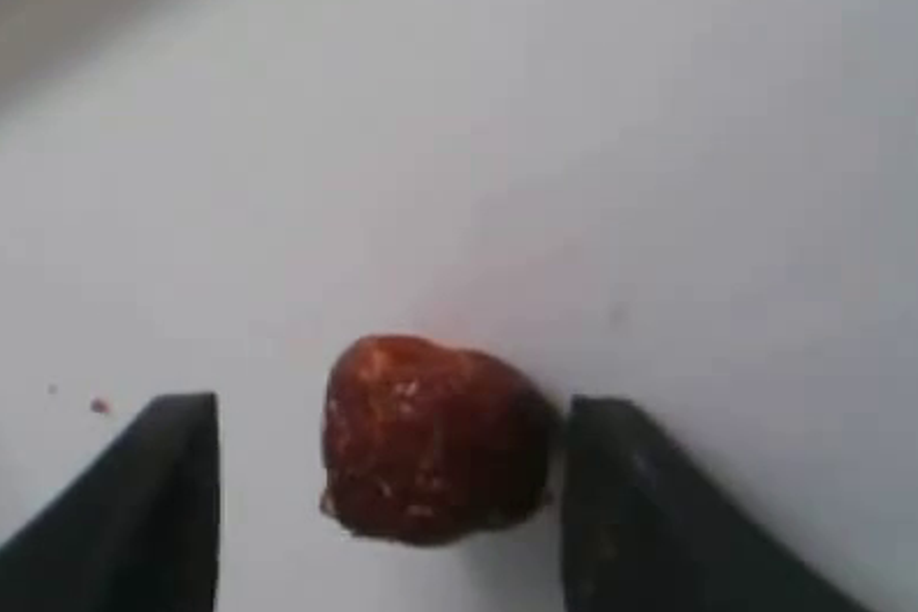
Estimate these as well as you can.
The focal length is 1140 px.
what depth is the reddish-brown date at
Report lengths in centimeters. Roughly is fine.
Answer: 12 cm.
Does a 1 cm opening suffice to grasp the reddish-brown date across its width? Yes or no?
Answer: No.
i need the depth for the white tray
Report lengths in centimeters. Roughly is fine.
Answer: 11 cm.
